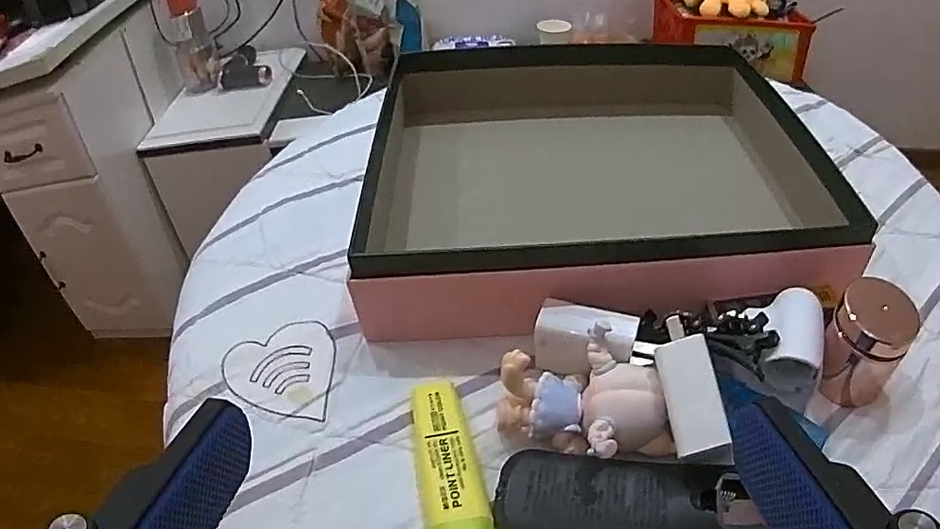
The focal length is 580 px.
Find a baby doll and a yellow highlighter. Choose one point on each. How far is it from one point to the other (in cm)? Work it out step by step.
Baby doll: at (602, 413), depth ≈ 23.7 cm
Yellow highlighter: at (455, 506), depth ≈ 21.9 cm
Gap across the image ≈ 7.1 cm
Depth gap = 23.7 − 21.9 = 1.8 cm
Total distance = √(gap across the image² + depth gap²) = √(7.1² + 1.8²) = 7.3 cm
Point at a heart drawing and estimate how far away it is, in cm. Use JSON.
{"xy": [282, 374], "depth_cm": 28.7}
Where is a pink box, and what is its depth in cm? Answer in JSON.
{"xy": [634, 178], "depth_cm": 40.0}
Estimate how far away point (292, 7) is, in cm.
126.1
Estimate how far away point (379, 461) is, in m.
0.249
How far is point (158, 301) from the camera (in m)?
1.147
